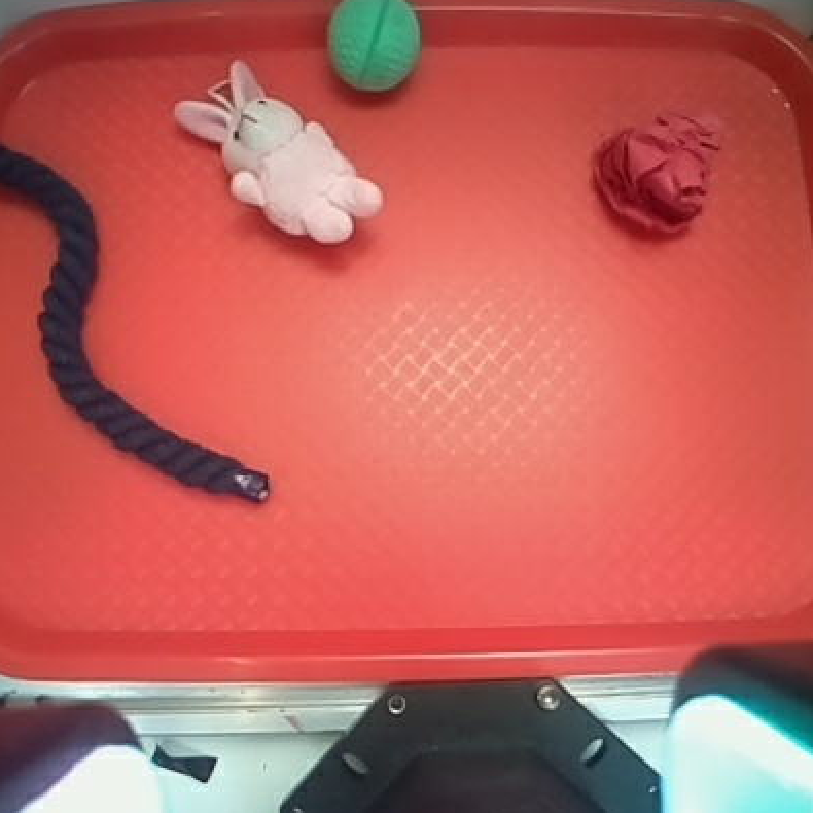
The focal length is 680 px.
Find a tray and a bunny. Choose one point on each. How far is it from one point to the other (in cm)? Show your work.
Tray: at (416, 589), depth ≈ 28.0 cm
Bunny: at (293, 165), depth ≈ 26.5 cm
Offset in the image plane ≈ 17.6 cm
Depth offset = 28.0 - 26.5 = 1.5 cm
Total distance = sqrt(offset in the image plane^2 + depth offset^2) = sqrt(17.6^2 + 1.5^2) = 17.7 cm
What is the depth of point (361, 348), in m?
0.286
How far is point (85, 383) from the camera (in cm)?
27.5
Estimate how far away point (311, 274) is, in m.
0.288
